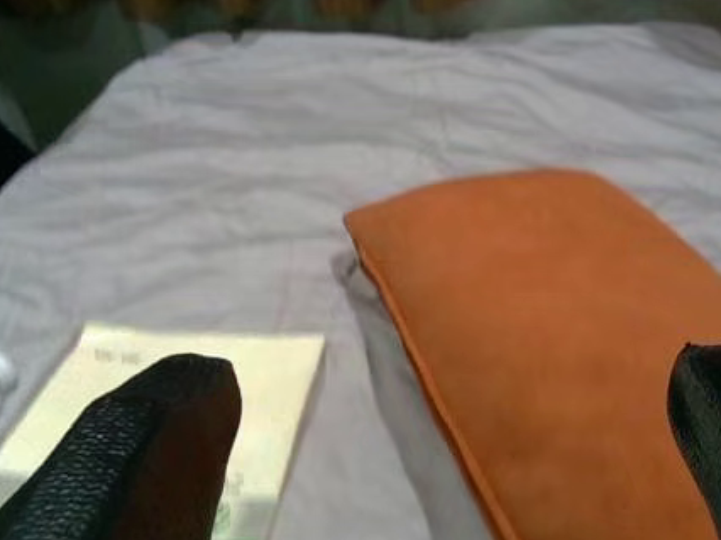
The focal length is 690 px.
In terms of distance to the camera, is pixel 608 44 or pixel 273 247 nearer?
pixel 273 247

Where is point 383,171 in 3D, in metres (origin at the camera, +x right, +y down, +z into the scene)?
(0.024, -0.100, 0.719)

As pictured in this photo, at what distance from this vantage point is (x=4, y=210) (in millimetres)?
748

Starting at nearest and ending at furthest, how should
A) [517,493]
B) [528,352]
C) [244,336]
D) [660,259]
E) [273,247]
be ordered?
[517,493]
[528,352]
[660,259]
[244,336]
[273,247]

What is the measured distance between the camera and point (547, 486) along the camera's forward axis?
300 mm

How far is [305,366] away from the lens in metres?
0.49

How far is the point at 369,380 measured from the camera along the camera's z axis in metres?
0.48

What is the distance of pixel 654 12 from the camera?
92.7cm

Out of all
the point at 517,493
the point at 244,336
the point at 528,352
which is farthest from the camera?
the point at 244,336

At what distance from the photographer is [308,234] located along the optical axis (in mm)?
638

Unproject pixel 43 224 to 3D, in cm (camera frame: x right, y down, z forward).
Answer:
(-31.6, -4.4, 71.0)

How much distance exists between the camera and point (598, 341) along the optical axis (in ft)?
1.17

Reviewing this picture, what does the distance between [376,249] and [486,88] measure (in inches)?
16.74

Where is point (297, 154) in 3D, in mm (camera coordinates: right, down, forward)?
(-69, -125, 770)

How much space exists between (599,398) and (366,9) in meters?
0.74

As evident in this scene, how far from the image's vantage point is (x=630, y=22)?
94.1 centimetres

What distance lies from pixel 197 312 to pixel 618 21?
724 millimetres

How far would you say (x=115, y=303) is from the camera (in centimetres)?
58.5

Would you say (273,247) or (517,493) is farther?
(273,247)

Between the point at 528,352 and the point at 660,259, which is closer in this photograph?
the point at 528,352

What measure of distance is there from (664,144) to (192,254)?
50.3 cm

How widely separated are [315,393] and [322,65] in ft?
1.91

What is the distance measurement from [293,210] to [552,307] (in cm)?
34.2
